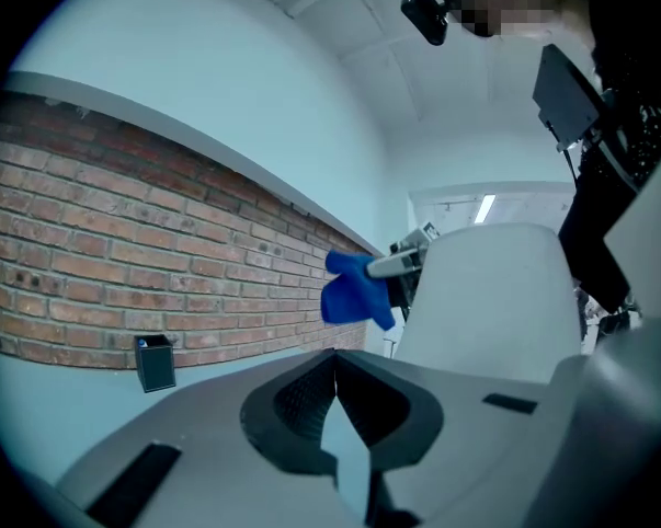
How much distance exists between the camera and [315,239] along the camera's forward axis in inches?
36.06

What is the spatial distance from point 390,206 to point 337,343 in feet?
4.518

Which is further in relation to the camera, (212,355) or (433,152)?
(433,152)

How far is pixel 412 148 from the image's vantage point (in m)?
1.596

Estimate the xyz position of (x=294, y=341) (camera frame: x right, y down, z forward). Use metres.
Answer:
(-0.182, 0.386, 0.772)

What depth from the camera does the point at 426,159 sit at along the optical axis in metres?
1.488

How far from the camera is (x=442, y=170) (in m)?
1.386

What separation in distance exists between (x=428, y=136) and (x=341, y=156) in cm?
150.2

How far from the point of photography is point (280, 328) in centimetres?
70.7

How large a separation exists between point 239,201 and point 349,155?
80.7 cm

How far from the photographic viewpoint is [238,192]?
55.5 cm

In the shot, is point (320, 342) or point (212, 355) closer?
point (212, 355)

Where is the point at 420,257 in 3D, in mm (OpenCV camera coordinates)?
(145, -10, 248)

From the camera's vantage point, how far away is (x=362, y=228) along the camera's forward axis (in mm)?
1113

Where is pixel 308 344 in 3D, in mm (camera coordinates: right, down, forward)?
(-122, 446, 855)

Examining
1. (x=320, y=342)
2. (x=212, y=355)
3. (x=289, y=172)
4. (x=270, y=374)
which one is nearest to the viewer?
(x=270, y=374)

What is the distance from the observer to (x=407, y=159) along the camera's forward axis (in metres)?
1.615

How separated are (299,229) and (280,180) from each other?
0.963 feet

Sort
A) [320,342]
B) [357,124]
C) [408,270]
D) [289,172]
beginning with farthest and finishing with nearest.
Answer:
[357,124], [320,342], [289,172], [408,270]

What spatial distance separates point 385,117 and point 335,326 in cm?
243.3

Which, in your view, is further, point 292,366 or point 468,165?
point 468,165

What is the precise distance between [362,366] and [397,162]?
2158mm

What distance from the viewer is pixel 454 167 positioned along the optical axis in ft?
4.324
